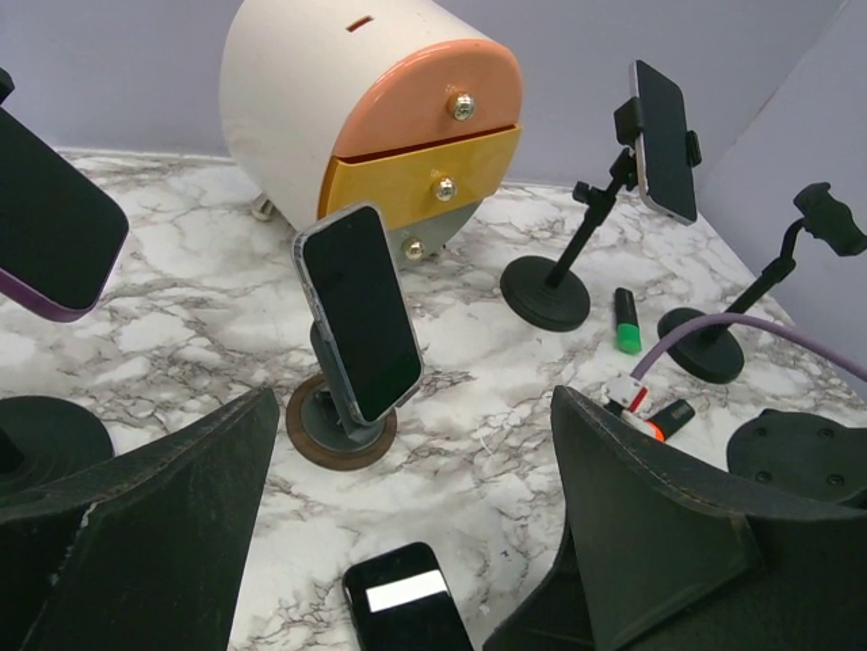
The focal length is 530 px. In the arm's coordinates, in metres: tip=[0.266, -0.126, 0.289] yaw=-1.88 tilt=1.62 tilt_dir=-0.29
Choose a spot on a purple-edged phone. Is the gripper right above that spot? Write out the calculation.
Purple-edged phone: at (64, 231)
Spot straight below the gripper: (304, 639)
Offset right in the image ≈ -0.122 m
Offset up in the image ≈ 0.064 m
Image right, in the arm's axes = (cos(yaw), sin(yaw)) = (cos(-1.88), sin(-1.88)) = (-0.304, -0.953)
Image up, in the arm's axes = (-sin(yaw), cos(yaw)) = (0.953, -0.304)
Move = offset right · image right + offset up · image up = -0.122 · (-0.304, -0.953) + 0.064 · (0.953, -0.304) = (0.098, 0.097) m
New position = tip + move = (0.266, -0.126) + (0.098, 0.097) = (0.364, -0.029) m
Distance to move = √(0.098² + 0.097²) = 0.138 m
Lined up (within 0.02 m)? 0.138 ≥ 0.02, so no
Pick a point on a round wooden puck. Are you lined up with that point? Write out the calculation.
Round wooden puck: at (347, 460)
Spot straight below the gripper: (304, 639)
Offset right in the image ≈ 0.012 m
Offset up in the image ≈ 0.128 m
Image right, in the arm's axes = (cos(yaw), sin(yaw)) = (cos(-1.88), sin(-1.88)) = (-0.304, -0.953)
Image up, in the arm's axes = (-sin(yaw), cos(yaw)) = (0.953, -0.304)
Move = offset right · image right + offset up · image up = 0.012 · (-0.304, -0.953) + 0.128 · (0.953, -0.304) = (0.118, -0.050) m
New position = tip + move = (0.266, -0.126) + (0.118, -0.050) = (0.384, -0.176) m
Distance to move = √(0.118² + (-0.050)²) = 0.128 m
Lined up (within 0.02 m)? 0.128 ≥ 0.02, so no
